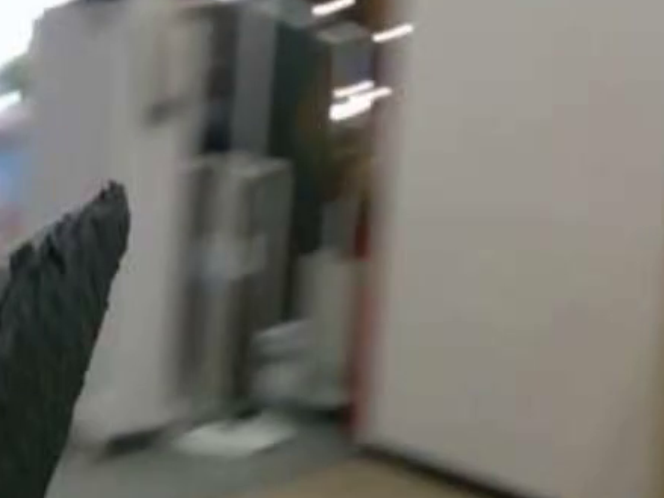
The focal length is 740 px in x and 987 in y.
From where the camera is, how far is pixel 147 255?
2227mm

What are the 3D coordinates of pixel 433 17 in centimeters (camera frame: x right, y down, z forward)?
(32.8, -55.5, 231.7)

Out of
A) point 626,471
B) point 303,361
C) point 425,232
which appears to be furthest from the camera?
point 303,361

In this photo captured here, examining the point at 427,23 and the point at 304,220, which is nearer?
the point at 427,23

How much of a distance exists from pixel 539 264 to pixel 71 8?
1474 millimetres

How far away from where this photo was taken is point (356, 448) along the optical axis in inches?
97.08

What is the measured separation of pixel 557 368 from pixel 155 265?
1201mm

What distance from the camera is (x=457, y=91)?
7.408 feet

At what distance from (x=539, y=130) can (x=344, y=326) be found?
3.060 feet

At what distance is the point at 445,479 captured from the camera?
7.475ft

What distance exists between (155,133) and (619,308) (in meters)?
1.377

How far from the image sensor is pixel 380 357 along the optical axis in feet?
7.894

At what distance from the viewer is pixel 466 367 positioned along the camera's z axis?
2.209 metres

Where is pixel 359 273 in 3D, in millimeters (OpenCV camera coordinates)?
(104, 62, 2640)

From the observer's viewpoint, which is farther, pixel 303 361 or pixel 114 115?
pixel 303 361

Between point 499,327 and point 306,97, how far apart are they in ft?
3.772

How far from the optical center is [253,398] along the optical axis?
264.2cm

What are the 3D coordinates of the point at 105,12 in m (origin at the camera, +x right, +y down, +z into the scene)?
(-0.656, -0.519, 2.171)

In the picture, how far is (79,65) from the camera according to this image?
220.9 cm

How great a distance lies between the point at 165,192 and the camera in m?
2.278

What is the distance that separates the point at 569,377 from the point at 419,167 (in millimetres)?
678

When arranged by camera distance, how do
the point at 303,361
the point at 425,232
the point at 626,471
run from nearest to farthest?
the point at 626,471
the point at 425,232
the point at 303,361

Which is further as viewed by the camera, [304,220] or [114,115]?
[304,220]
